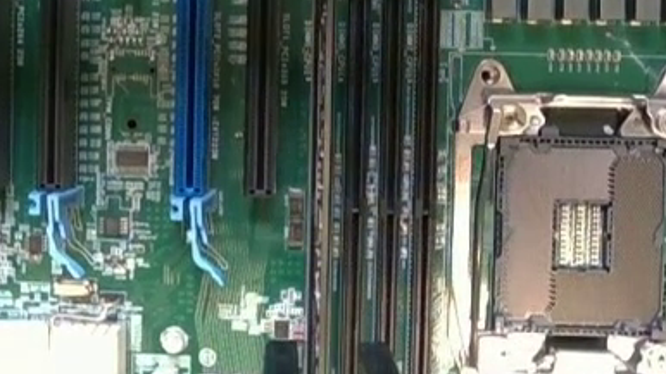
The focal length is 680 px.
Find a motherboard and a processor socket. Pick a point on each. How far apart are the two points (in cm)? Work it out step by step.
Motherboard: pixel (119, 133), depth ≈ 20.8 cm
Processor socket: pixel (578, 226), depth ≈ 20.2 cm
Offset across the image ≈ 14.1 cm
Depth offset = 20.8 - 20.2 = 0.6 cm
Total distance = √(offset across the image² + depth offset²) = √(14.1² + 0.6²) = 14.1 cm
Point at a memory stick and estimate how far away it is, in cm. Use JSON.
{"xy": [325, 166], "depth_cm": 20.3}
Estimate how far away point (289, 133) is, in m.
0.206
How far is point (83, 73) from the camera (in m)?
0.208
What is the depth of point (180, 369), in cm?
20.8
